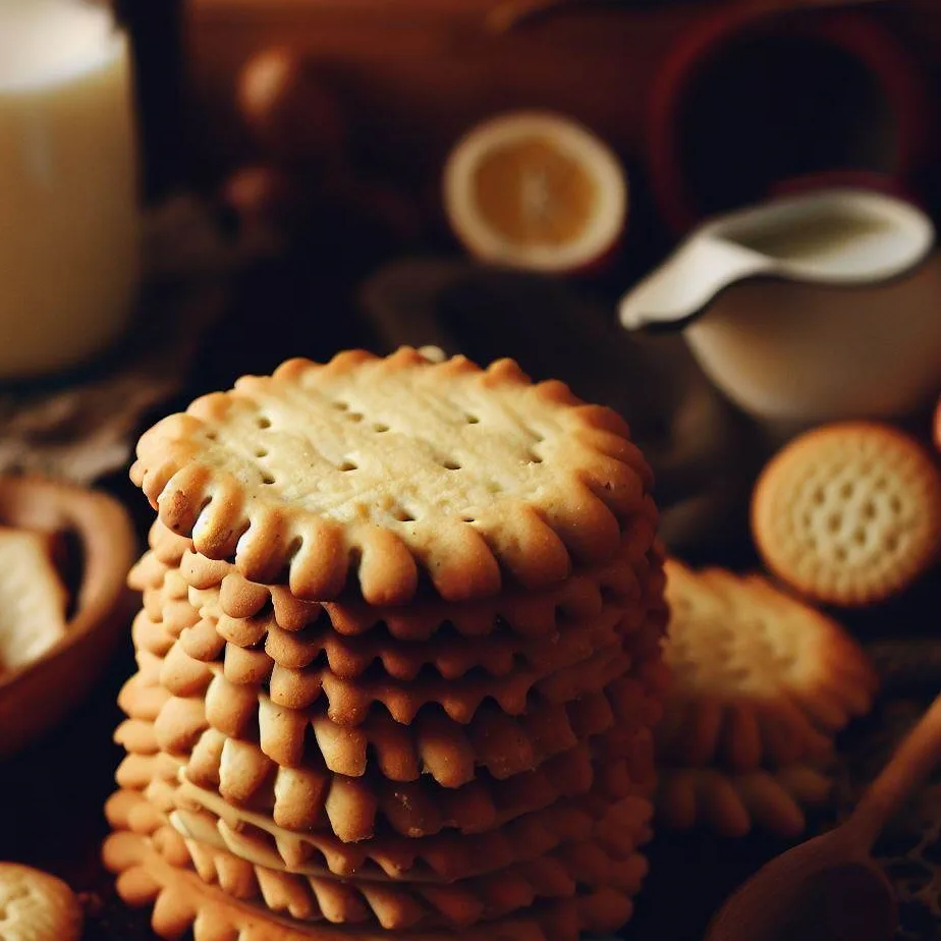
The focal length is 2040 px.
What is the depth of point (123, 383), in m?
0.41
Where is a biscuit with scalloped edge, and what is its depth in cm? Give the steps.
Pixel: (378, 893)
Opposite edges: (109, 820), (634, 893)
Span in pixels = √((634 - 109)² + (893 - 820)²) = 530 px
Physical span ≈ 7.5 cm
Depth = focal length × physical span / span in pixels = 2040 × 7.5 / 530 = 28.9 cm
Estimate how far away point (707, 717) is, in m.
0.32
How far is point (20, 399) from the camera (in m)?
0.41
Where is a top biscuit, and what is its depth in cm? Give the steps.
Pixel: (396, 479)
Opposite edges: (131, 471), (649, 483)
Span in pixels = √((649 - 131)² + (483 - 471)²) = 518 px
Physical span ≈ 7.0 cm
Depth = focal length × physical span / span in pixels = 2040 × 7.0 / 518 = 27.6 cm
